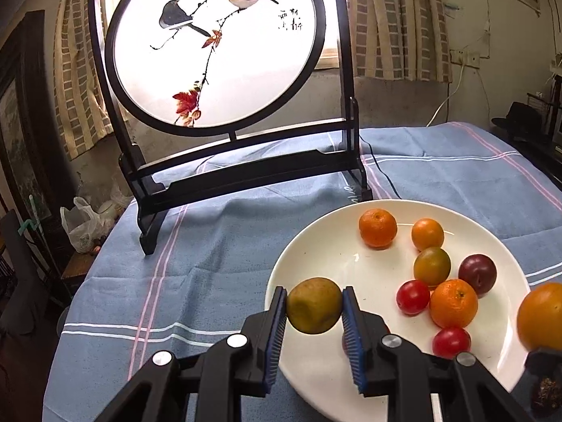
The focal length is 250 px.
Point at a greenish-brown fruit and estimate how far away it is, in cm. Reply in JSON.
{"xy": [314, 311], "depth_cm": 10.5}
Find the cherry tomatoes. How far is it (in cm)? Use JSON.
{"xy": [412, 297], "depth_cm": 19.5}
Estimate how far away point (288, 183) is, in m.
0.41
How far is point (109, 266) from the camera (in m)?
0.29
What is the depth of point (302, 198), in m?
0.38
